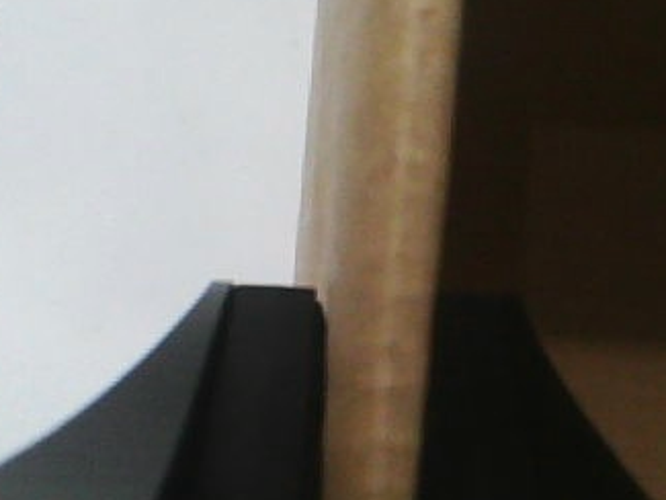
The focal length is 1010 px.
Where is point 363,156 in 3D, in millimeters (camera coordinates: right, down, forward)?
(3, -9, 100)

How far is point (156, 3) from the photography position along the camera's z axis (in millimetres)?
363

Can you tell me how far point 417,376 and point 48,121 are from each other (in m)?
0.297

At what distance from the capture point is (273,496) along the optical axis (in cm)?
8.6

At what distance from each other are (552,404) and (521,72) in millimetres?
253

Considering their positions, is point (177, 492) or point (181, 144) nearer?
point (177, 492)

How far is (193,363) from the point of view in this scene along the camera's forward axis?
0.332ft

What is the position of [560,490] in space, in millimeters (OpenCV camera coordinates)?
(19, 20, 87)

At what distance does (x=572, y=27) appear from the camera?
337 millimetres

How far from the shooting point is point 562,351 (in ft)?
1.085

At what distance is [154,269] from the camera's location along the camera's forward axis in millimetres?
359

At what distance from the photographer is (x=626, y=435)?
0.333 m

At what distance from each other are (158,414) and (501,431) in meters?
0.030

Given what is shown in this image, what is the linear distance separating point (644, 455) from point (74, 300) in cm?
19.9

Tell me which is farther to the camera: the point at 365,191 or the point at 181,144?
the point at 181,144

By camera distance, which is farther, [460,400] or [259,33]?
[259,33]

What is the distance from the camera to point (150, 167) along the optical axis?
0.365 meters

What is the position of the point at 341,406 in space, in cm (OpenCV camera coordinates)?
(0.1, 1.4, 9.5)

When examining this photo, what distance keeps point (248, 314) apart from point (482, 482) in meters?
0.036

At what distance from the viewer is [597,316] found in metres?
0.332

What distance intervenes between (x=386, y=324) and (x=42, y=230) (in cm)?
29.2
